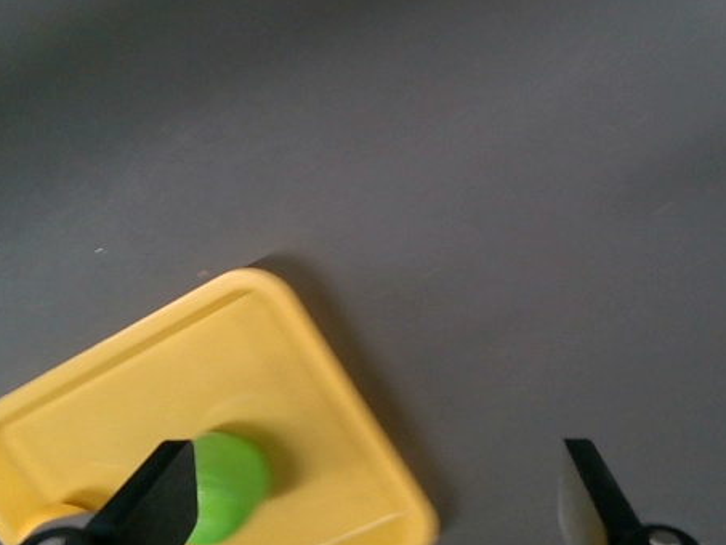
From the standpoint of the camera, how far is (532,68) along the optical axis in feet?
1.292

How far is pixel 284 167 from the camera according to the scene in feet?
1.432

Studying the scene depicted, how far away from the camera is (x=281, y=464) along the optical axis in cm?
50.6

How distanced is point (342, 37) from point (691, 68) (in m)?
0.229

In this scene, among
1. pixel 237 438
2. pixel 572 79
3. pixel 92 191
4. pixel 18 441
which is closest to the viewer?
pixel 572 79

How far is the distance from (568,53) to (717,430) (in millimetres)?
300

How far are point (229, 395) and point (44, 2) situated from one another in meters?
0.308

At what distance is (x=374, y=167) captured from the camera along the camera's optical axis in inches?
16.84

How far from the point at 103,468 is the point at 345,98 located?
0.360 metres

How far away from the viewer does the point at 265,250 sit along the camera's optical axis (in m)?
0.457

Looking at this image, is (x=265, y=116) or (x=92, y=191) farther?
(x=92, y=191)

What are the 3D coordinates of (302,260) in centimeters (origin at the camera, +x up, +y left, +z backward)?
(0.9, 4.4, -45.5)

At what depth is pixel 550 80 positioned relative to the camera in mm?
395

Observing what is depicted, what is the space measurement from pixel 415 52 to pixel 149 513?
0.342m

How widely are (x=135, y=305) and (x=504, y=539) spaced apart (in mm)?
345

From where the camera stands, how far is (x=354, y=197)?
0.436 metres

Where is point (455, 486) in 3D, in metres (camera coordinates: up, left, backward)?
(-0.169, -0.074, -0.494)

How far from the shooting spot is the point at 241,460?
0.471 metres

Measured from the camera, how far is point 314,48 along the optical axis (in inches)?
16.14

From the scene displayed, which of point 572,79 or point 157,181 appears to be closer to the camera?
point 572,79

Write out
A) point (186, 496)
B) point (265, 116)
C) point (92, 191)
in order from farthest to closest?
point (92, 191) > point (265, 116) > point (186, 496)

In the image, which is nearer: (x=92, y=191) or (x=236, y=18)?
(x=236, y=18)

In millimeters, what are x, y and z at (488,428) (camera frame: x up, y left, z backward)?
(-119, -96, -475)
